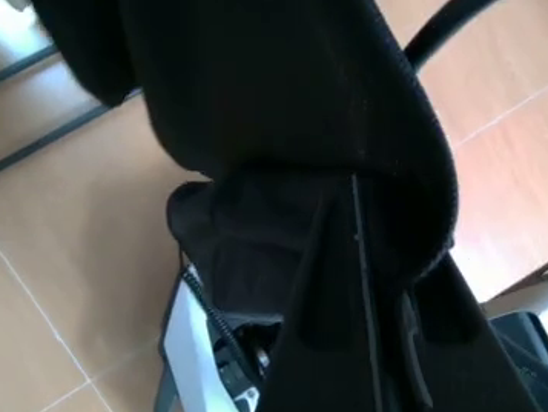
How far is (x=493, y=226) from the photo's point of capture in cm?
135.1

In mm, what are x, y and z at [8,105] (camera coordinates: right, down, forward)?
(-585, -224, 1192)

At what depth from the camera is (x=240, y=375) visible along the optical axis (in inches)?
39.34

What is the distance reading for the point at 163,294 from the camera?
122.0 cm

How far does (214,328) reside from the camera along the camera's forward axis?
0.985 meters

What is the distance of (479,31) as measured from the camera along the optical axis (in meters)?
1.373

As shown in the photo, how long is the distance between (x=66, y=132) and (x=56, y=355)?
50.3 cm

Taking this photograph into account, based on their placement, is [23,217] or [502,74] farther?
[502,74]

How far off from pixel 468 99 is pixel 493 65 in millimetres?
131

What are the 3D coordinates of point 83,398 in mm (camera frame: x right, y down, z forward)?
(-427, 438, 1182)

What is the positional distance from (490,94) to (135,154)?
3.161ft

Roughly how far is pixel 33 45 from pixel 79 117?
0.188m

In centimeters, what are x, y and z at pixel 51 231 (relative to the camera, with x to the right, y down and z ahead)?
(-49.6, 5.8, 119.2)

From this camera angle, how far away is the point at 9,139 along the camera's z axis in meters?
1.189

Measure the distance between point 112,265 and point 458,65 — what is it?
3.408ft

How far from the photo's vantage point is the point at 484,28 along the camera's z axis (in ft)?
4.516

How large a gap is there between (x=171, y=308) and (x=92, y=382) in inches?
14.12

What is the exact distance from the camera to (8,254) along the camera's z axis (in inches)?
46.33

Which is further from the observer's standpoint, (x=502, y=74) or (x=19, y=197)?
(x=502, y=74)

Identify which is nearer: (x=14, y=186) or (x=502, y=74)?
(x=14, y=186)

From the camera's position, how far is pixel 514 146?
137.4cm
